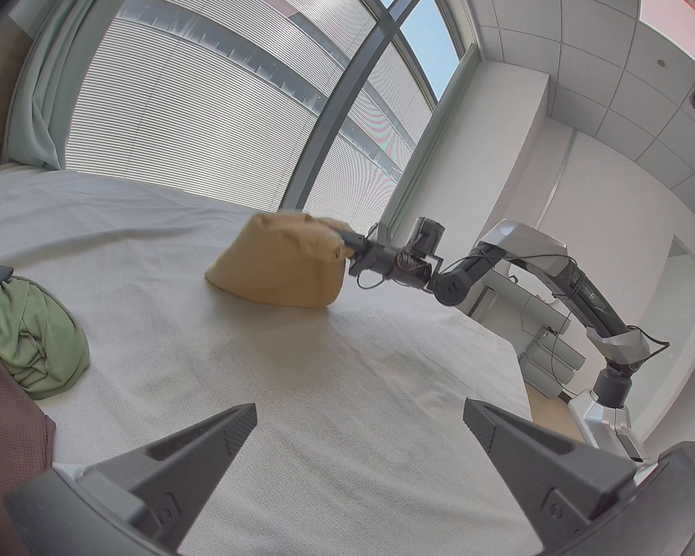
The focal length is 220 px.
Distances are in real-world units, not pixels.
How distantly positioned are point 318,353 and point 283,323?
0.075 metres

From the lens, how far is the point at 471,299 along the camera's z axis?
7.492 ft

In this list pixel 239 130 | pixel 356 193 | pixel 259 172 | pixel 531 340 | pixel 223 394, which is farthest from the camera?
pixel 531 340

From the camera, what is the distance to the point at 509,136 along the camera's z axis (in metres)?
1.588

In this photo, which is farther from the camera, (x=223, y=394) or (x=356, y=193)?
(x=356, y=193)

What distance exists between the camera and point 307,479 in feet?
0.461

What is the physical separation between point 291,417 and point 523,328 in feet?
9.296

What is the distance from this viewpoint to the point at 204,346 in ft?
0.717

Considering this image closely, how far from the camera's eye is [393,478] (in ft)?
0.545

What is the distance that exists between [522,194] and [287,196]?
100.63 inches

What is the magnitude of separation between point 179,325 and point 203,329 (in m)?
0.029

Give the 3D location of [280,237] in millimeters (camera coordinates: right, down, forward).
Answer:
(-93, -57, 302)

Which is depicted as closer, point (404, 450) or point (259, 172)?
point (404, 450)

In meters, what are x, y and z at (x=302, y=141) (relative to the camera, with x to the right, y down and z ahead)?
(-0.293, -0.893, 1.320)

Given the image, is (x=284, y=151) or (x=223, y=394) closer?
(x=223, y=394)

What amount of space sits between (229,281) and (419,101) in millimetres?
2286

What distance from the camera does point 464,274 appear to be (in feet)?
1.218

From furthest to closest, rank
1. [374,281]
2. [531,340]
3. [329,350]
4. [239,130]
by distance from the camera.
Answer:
[531,340] → [239,130] → [374,281] → [329,350]

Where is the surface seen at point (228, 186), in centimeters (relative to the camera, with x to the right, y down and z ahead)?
(-66.2, -51.9, 111.9)

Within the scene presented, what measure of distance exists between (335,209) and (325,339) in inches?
59.57

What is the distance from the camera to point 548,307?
1.699 m

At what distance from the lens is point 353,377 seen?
0.291m

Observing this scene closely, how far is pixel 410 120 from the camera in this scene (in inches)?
67.33
